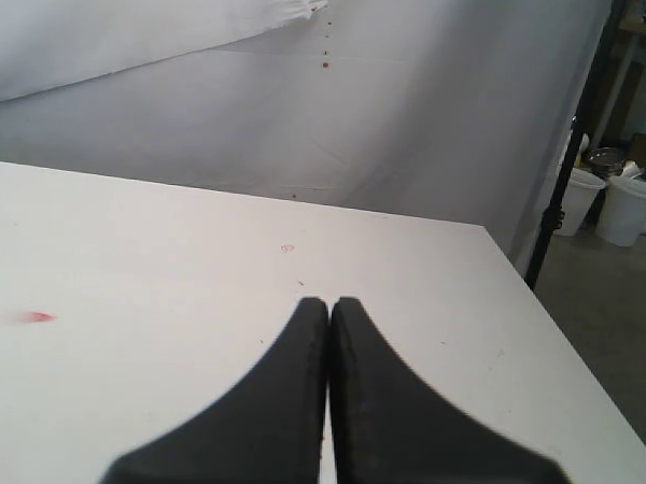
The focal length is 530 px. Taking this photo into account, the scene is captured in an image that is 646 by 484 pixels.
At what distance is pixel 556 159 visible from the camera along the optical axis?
1.02 meters

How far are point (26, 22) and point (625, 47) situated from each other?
309.2 cm

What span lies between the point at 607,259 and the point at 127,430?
239.3cm

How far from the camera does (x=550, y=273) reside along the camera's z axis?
82.72 inches

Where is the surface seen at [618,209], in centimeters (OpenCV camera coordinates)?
(133.8, -15.0, 242.4)

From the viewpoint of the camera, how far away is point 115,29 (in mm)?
835

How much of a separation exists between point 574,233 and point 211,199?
7.340ft

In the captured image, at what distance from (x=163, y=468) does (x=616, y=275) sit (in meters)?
2.46

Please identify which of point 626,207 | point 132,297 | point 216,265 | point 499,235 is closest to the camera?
point 132,297

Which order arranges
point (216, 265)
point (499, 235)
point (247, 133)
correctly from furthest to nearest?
point (499, 235) > point (247, 133) > point (216, 265)

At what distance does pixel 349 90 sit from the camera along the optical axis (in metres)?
0.93

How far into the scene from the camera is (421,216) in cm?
106.6

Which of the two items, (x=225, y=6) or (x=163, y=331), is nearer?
(x=163, y=331)

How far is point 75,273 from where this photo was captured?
1.588 ft

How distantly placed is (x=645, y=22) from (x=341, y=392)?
10.583 ft

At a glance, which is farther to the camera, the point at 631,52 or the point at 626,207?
the point at 631,52

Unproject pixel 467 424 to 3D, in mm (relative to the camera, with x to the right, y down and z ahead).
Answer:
(18, 23, 69)

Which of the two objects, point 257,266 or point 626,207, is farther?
point 626,207

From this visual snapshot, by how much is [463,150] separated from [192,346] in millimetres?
729

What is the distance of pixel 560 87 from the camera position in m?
0.95

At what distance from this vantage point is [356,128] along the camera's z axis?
960 mm

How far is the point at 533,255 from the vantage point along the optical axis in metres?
1.04

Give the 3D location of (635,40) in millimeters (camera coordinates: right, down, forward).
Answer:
(1728, -1117, 2912)
